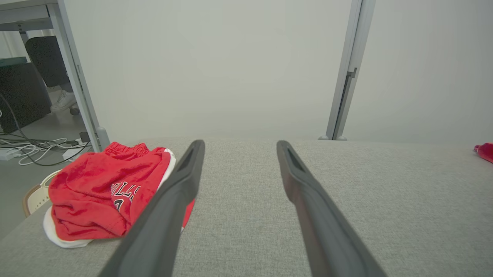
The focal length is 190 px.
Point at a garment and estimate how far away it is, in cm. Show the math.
Position in the image: (101, 189)
Edges: (60, 246), (133, 146)
Size in the image = √((133 - 60)² + (246 - 146)²) = 124 px
Real size ≈ 18.5 cm
Distance from the camera = focal length · real size / size in the image = 190 · 18.5 / 124 = 28.3 cm
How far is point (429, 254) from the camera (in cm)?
19.5
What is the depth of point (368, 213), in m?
0.25
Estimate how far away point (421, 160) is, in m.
0.36
